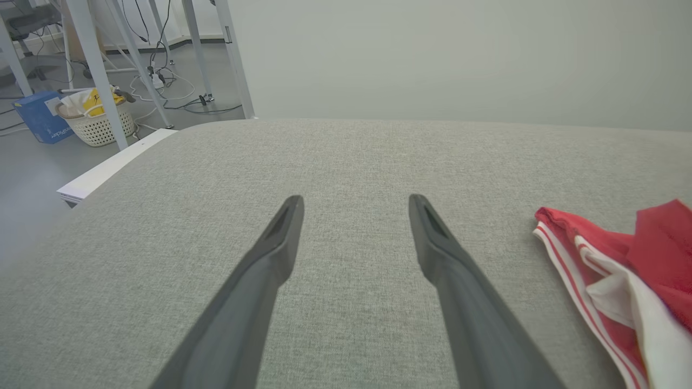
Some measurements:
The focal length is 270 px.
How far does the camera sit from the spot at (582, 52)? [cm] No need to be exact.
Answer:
49
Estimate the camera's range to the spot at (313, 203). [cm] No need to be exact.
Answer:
25
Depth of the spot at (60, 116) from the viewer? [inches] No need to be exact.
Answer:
43
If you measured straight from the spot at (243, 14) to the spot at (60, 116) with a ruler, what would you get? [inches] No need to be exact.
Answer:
46
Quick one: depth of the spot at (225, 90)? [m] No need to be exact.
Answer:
1.64
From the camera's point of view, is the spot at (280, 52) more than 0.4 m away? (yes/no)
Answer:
Yes.
